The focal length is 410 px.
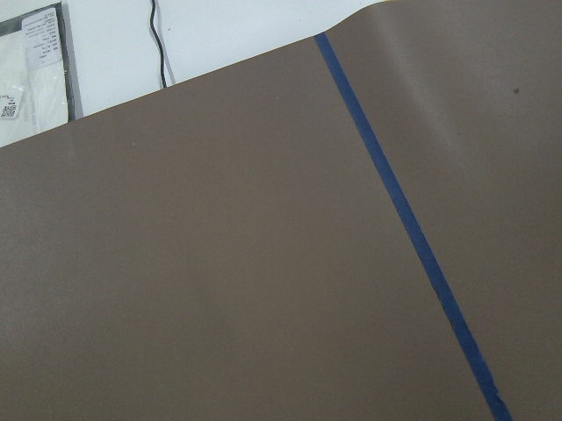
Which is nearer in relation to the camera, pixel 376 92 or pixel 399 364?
pixel 399 364

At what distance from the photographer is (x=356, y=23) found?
14.05 inches

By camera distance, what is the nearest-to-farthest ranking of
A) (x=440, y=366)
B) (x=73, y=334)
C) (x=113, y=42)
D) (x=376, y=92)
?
(x=440, y=366) → (x=73, y=334) → (x=376, y=92) → (x=113, y=42)

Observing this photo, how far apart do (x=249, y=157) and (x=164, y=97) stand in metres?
0.098

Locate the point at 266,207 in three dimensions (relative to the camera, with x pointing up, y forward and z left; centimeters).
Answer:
(0.4, 31.3, 1.1)

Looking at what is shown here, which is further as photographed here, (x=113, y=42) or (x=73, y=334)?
(x=113, y=42)

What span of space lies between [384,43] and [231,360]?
283 mm

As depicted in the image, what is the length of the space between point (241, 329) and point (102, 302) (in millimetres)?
107

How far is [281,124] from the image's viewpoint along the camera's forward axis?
13.15 inches

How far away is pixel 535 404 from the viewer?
252 millimetres

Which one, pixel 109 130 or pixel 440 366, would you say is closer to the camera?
pixel 440 366

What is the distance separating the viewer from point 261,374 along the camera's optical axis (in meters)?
0.276

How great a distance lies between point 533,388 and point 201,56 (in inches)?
17.81

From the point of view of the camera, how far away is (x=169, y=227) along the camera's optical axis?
31.6 centimetres

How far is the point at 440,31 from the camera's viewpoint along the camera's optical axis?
34.5 centimetres

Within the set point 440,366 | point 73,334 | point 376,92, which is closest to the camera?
point 440,366

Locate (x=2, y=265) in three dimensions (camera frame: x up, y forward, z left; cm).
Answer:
(-4.1, 32.1, 22.0)

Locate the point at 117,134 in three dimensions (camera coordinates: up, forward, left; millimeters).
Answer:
(67, 348, 140)

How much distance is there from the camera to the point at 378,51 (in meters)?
0.345

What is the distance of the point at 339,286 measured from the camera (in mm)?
288

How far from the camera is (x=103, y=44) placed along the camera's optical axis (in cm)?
51.0

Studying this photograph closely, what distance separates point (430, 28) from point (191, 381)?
0.338 m

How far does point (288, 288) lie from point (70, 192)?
7.74 inches
